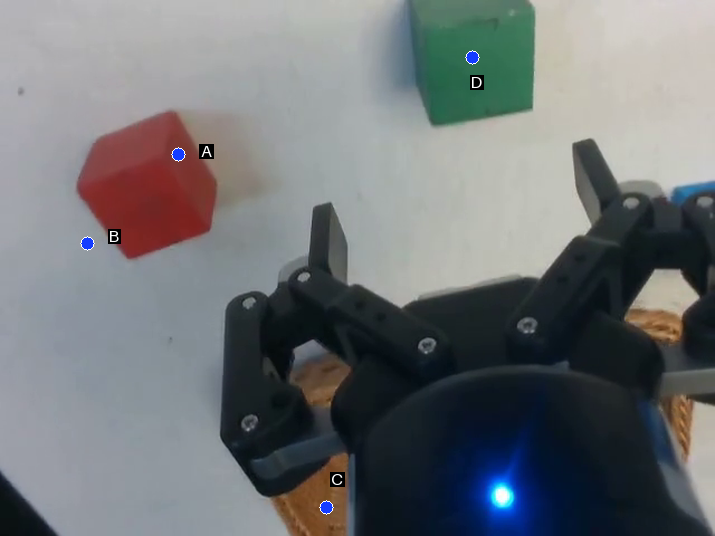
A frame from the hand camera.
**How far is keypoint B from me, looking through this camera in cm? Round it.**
41 cm

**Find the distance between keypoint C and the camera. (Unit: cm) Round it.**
54 cm

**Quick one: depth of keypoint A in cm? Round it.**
34 cm

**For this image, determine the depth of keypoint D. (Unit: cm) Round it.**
31 cm

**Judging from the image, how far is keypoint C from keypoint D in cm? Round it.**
38 cm

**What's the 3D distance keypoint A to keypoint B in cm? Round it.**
11 cm

